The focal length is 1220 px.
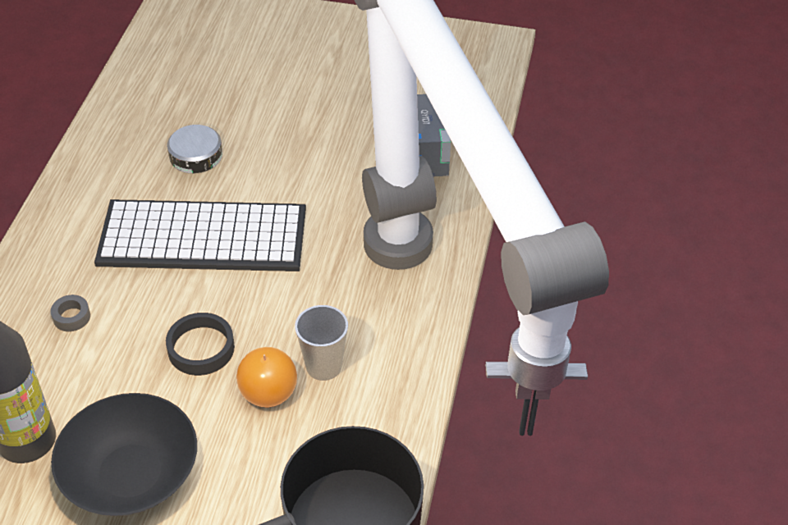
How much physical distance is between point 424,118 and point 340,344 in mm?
466

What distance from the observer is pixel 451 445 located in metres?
2.714

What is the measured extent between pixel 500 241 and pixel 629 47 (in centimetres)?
91.4

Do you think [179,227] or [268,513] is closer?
[268,513]

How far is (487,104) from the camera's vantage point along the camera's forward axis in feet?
4.453

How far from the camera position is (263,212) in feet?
6.061

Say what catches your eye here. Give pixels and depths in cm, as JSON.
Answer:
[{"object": "keyboard", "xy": [202, 235], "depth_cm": 181.3}]

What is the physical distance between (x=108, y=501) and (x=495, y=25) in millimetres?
1121

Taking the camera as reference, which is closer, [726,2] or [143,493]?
[143,493]

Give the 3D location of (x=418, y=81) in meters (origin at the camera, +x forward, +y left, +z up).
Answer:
(2.081, -0.041, 0.309)

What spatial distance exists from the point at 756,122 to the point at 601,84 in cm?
45.1

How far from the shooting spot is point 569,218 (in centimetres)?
318.7

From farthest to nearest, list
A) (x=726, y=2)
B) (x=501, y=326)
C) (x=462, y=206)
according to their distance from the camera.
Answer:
(x=726, y=2) → (x=501, y=326) → (x=462, y=206)

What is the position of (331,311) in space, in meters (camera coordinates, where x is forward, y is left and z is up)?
(1.632, 0.084, -0.065)

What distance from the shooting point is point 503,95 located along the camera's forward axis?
2.059m

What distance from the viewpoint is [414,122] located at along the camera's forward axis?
5.404 feet

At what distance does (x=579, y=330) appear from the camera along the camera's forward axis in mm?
2936

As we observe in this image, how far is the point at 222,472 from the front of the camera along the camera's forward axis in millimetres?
1560
